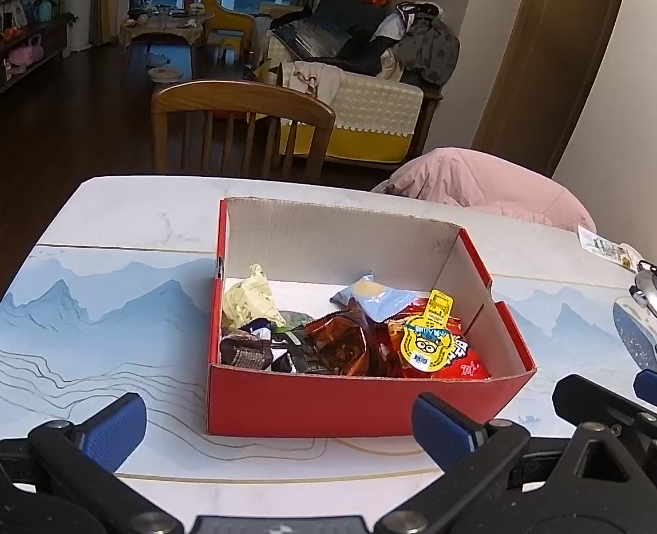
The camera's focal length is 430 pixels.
The red cardboard box seen at (358, 405) and the red bag seen at (471, 367): distance? A rough figure will do.
147 millimeters
Estimate the camera's range to the red bag seen at (471, 367). A rough figure will do.
405 millimeters
Need the closer of the blue mountain-print mat seen at (84, 326) and the table seen at (125, 212) to the camera.
The blue mountain-print mat
Of the red cardboard box seen at (358, 405) and the yellow cartoon pouch seen at (428, 334), which lies nearer to the camera?
The red cardboard box
distance camera the wooden chair seen at (242, 97)
A rough figure will do.
974 millimeters
